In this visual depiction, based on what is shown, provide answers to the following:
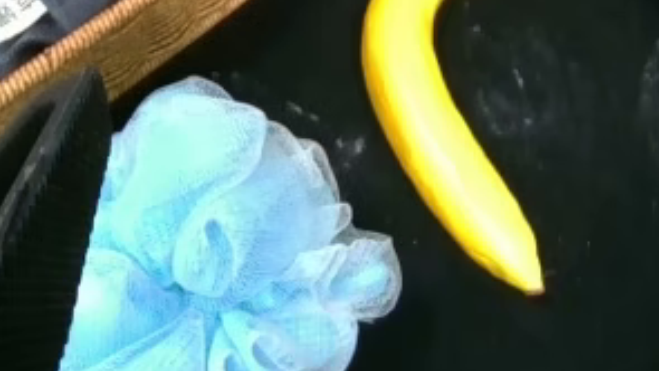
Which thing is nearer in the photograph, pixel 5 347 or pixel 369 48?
pixel 5 347

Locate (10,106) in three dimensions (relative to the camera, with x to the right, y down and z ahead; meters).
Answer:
(-0.124, -0.031, 0.276)

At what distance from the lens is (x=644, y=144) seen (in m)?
0.391

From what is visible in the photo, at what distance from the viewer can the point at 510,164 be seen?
1.226 feet

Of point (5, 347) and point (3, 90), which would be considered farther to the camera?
point (3, 90)

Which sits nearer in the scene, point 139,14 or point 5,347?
point 5,347

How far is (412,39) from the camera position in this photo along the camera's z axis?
35.3 centimetres

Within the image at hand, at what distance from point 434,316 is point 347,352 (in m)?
0.097

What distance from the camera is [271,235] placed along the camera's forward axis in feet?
0.786

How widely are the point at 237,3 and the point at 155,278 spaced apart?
0.188m

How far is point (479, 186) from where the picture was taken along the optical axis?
0.336 meters

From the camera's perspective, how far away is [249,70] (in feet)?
1.199

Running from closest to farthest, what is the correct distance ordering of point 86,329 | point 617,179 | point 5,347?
point 5,347, point 86,329, point 617,179

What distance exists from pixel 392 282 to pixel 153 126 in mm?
101

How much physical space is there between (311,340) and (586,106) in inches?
8.97

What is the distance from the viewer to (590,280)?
0.360 meters

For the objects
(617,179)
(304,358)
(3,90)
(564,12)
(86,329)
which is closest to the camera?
(86,329)

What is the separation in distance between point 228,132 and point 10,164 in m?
0.136

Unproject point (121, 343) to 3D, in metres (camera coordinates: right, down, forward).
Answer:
(-0.063, 0.047, 0.224)

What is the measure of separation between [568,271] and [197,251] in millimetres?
206

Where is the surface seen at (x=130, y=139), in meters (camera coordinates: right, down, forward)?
(-0.068, -0.016, 0.245)

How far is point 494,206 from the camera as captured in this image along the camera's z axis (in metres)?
0.335

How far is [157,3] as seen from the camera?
306 millimetres
